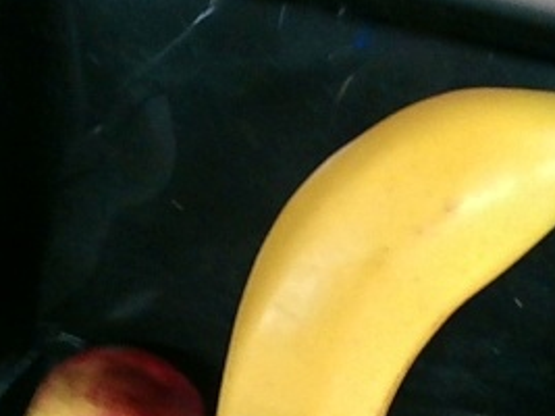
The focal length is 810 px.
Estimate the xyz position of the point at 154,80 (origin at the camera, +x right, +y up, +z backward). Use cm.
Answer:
(-4.7, 4.9, -31.9)

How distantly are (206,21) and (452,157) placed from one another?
18.9 centimetres

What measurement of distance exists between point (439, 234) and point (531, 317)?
20.3cm

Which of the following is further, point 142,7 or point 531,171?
point 142,7

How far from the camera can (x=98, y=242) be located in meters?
0.339

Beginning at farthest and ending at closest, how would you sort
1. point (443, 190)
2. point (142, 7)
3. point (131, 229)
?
point (131, 229), point (142, 7), point (443, 190)

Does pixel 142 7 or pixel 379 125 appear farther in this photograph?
pixel 142 7

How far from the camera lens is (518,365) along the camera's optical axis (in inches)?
12.92

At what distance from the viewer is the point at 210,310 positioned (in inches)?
13.38

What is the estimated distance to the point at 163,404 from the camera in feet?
1.007

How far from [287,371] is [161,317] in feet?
0.680

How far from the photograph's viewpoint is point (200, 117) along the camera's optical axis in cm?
32.1

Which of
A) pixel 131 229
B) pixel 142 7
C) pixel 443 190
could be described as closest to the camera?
pixel 443 190

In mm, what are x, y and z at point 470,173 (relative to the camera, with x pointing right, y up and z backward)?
(34, 6, -141)

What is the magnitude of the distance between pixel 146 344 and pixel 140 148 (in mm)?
84

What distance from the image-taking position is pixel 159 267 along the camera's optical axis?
1.109ft

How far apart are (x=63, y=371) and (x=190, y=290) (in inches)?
2.36

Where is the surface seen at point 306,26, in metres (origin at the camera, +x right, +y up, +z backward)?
(0.011, 0.068, -0.307)

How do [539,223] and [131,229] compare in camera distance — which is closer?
[539,223]

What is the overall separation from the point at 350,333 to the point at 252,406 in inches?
0.90

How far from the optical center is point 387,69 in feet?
1.005

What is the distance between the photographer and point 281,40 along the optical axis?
0.309 metres

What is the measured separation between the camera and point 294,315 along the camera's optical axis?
14.3 centimetres
